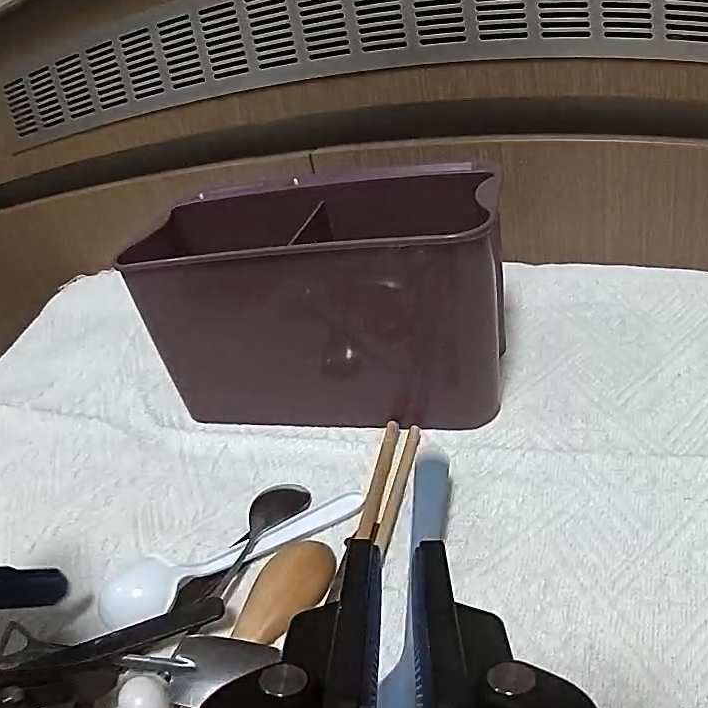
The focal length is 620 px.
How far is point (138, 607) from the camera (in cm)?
23.5
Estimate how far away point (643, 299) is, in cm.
36.2
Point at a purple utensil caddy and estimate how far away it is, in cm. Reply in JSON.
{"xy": [319, 318], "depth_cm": 27.7}
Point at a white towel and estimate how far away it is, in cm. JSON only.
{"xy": [648, 478], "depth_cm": 25.8}
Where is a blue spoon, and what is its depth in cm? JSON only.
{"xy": [430, 498], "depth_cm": 26.1}
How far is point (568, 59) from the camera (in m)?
0.321
